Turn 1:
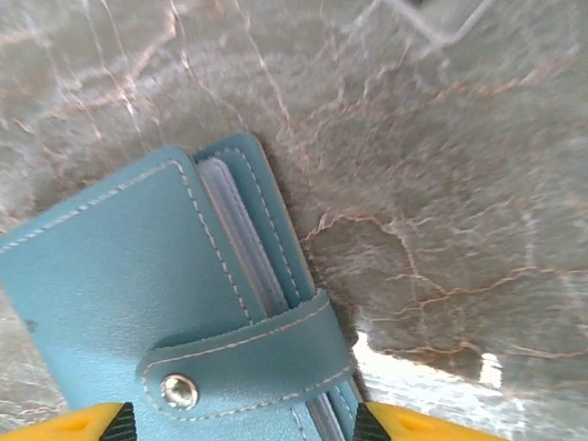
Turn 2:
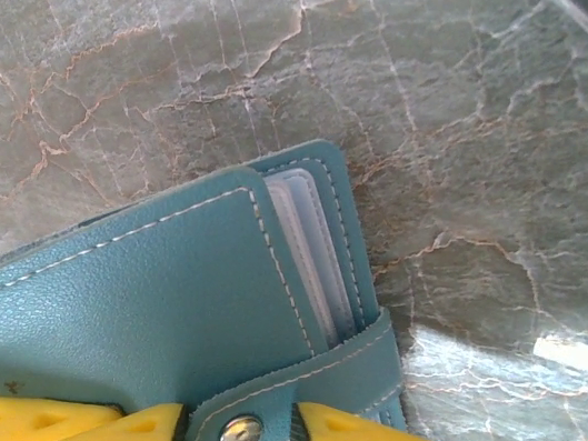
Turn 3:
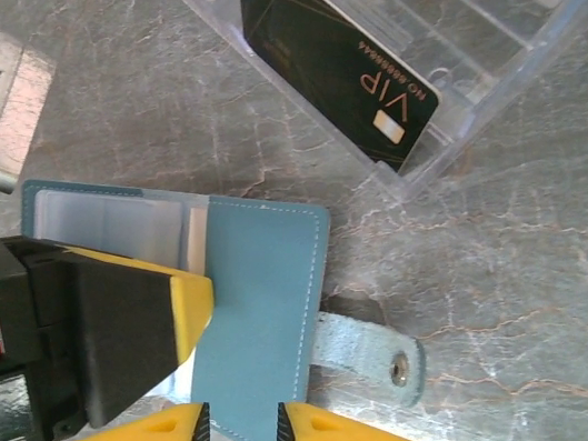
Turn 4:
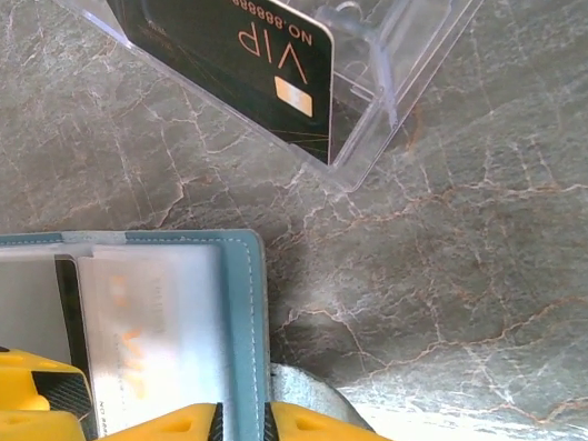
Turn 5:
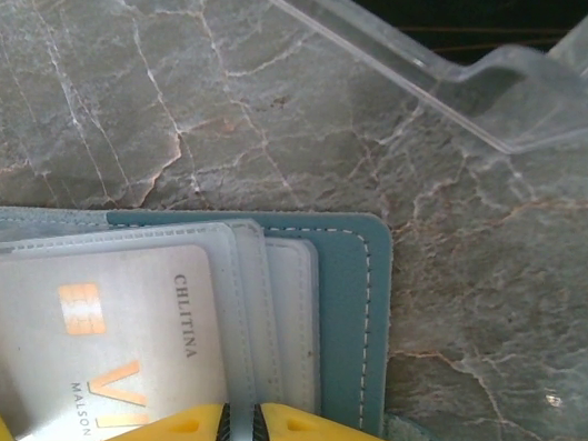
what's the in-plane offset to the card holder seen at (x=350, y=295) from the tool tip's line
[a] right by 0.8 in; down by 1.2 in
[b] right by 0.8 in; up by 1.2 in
b
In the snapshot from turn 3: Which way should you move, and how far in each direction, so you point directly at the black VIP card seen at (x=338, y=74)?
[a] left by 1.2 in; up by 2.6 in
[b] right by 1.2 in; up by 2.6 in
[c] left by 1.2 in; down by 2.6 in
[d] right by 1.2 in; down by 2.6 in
b
